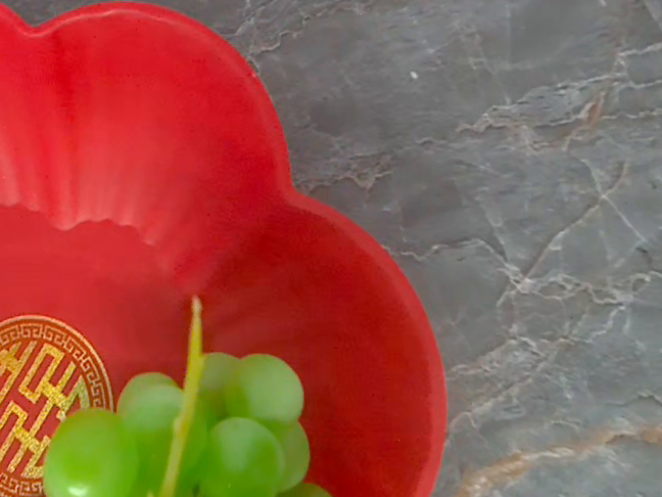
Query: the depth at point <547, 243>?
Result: 23.6 centimeters
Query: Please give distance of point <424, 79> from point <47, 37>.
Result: 12.2 centimeters
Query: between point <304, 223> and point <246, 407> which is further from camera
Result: Point <304, 223>
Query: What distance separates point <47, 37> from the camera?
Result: 18.4 centimeters
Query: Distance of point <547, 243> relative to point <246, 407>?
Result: 12.2 centimeters
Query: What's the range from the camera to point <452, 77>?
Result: 23.6 centimeters
